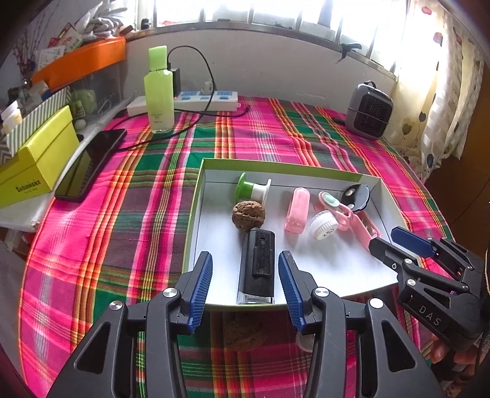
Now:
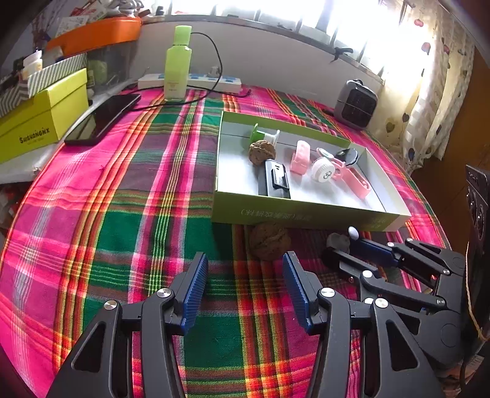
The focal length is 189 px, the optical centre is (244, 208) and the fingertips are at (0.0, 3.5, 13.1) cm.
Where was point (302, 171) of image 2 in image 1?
[298, 231]
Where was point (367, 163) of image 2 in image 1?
[381, 196]
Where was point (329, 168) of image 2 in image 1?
[330, 227]
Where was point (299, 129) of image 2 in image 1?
[299, 167]
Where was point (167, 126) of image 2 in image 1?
[150, 175]
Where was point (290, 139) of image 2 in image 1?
[288, 181]
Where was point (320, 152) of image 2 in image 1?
[322, 199]
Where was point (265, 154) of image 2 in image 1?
[250, 222]
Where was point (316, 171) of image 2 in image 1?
[314, 230]
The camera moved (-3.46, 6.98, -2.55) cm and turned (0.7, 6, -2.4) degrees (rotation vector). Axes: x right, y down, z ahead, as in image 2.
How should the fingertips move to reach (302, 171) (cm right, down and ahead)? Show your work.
Match in image 1: (298, 231)
Lens distortion: small
With the camera's turn undone = (298, 231) rotated by (-0.7, -6, 2.4) degrees = (276, 235)
Parallax in y = 235 − 171 = 64 px
Pixels from centre = 235 − 208 = 27 px
Depth = (focal length × move down − pixels from centre × move ahead) / parallax = (189 × 6.98 − 27 × (-2.55)) / 64 = (1319.22 − (-68.85)) / 64 = 1388.07 / 64 = 21.7 cm
Right of the camera ≈ 6.9 cm
Down from the camera ≈ -4.5 cm
From the fingertips = (right, down, depth) − fingertips = (6.9, -4.5, 21.7) − (0.0, 3.5, 13.1) = (6.9, -8.0, 8.6) cm
Between the fingers? no
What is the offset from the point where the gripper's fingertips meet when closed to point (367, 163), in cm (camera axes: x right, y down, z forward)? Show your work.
Match in image 1: (381, 196)
Lens distortion: too large to triangulate
Estimated depth ≈ 25.7 cm
Right of the camera ≈ 20.3 cm
Down from the camera ≈ -7.5 cm
From the fingertips = (right, down, depth) − fingertips = (20.3, -7.5, 25.7) − (0.0, 3.5, 13.1) = (20.3, -11.0, 12.6) cm
Between the fingers? no
